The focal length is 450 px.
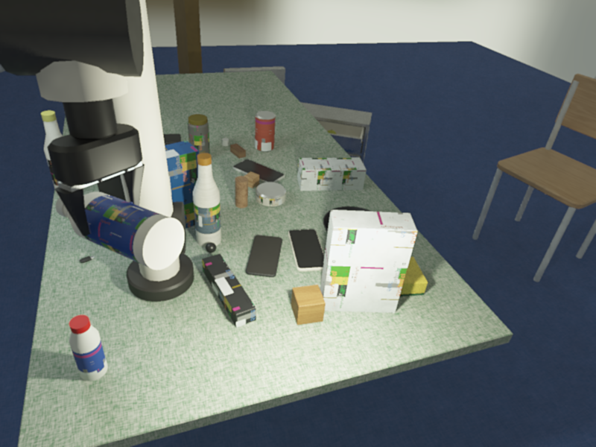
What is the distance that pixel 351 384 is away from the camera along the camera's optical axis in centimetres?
84.1

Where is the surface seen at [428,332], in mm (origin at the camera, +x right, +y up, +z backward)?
(265, -223, -927)

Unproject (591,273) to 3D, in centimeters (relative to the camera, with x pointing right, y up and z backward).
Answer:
(148.8, -25.1, -230.7)

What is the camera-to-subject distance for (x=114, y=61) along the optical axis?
1.364ft

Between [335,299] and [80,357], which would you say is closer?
[80,357]

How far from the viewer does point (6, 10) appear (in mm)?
373

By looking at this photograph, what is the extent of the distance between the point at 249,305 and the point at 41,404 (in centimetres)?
38.3

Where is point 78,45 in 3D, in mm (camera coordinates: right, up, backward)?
(-192, 156, -397)

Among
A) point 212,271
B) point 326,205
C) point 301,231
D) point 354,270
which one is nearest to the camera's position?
point 354,270

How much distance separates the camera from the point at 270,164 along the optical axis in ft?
4.808

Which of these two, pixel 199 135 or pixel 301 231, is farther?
pixel 199 135

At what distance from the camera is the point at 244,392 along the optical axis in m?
0.787

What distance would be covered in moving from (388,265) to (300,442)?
0.883m

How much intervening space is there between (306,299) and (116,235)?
19.16 inches

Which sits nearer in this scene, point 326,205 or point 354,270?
point 354,270

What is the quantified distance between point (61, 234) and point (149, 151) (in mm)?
509

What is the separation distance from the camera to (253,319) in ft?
3.006

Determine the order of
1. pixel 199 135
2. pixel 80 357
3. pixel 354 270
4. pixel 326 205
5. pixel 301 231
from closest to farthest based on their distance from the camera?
pixel 80 357, pixel 354 270, pixel 301 231, pixel 326 205, pixel 199 135

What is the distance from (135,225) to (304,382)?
0.472 metres

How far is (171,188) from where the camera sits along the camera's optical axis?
1.067 m

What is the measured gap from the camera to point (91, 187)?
4.204 ft

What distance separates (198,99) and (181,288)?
3.757ft

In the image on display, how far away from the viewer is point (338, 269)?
88.9cm
